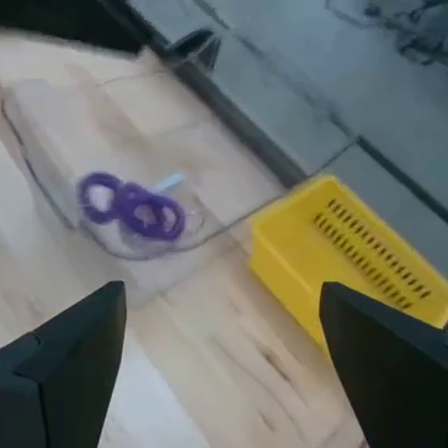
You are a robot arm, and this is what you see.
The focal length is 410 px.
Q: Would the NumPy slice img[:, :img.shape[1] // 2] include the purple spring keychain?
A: yes
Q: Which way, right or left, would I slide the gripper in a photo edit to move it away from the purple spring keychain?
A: right
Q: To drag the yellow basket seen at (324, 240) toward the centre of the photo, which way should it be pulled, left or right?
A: left
